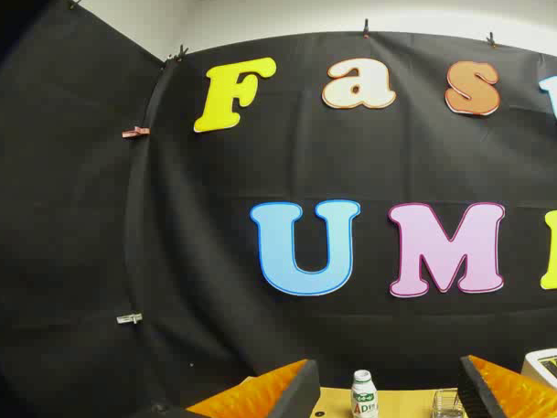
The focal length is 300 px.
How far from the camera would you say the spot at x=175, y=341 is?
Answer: 36.9 in.
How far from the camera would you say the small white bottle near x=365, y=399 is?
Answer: 19.3 in.
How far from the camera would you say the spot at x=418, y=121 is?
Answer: 31.6 in.
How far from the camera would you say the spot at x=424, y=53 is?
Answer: 32.7 in.
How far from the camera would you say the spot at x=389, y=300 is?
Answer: 30.2 in.
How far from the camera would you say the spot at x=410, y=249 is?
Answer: 30.1 in.
